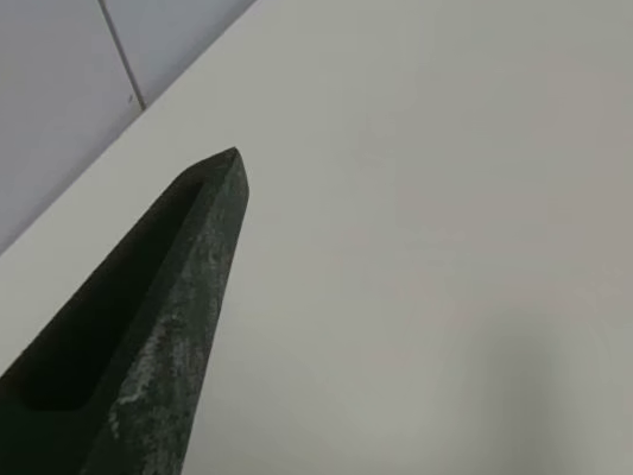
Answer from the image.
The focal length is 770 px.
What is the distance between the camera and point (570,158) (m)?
0.278m
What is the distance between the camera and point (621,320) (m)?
0.229m
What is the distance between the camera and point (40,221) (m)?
0.299m
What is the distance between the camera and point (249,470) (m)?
0.221m
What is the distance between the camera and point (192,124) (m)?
0.322m
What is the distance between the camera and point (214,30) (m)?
0.364m
